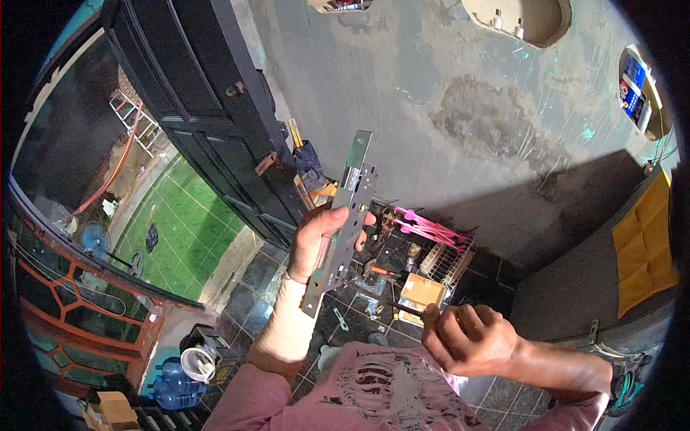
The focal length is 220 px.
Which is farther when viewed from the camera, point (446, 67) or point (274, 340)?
point (446, 67)

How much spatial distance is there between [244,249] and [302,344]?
1627mm

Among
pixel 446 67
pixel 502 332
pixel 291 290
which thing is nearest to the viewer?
pixel 502 332

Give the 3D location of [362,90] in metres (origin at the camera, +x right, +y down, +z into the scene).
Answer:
(0.080, -0.650, 0.996)

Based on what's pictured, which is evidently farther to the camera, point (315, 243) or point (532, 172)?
point (532, 172)

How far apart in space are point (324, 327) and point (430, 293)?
749 mm

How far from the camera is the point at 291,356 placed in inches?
11.75

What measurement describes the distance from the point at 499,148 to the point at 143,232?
3807 millimetres

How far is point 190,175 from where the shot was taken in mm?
2549

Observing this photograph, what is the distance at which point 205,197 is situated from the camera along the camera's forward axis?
2.181 meters

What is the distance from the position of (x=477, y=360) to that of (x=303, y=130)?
163.9cm

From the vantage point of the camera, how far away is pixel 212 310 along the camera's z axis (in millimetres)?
1476

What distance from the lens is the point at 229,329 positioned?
4.577 feet

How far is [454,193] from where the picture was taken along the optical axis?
48.96 inches

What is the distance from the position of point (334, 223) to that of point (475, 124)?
36.50 inches

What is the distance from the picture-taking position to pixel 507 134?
0.730 m

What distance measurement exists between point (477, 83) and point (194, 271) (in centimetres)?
243.7

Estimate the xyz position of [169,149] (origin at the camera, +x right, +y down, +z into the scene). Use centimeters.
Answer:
(-297.1, -115.6, 269.5)

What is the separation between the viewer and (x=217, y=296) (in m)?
1.582

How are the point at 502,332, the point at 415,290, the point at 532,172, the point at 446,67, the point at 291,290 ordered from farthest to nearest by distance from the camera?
the point at 415,290
the point at 532,172
the point at 446,67
the point at 291,290
the point at 502,332

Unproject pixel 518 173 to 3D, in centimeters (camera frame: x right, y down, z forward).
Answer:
(85.7, -22.2, 84.1)

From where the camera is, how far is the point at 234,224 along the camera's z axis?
1.915 m
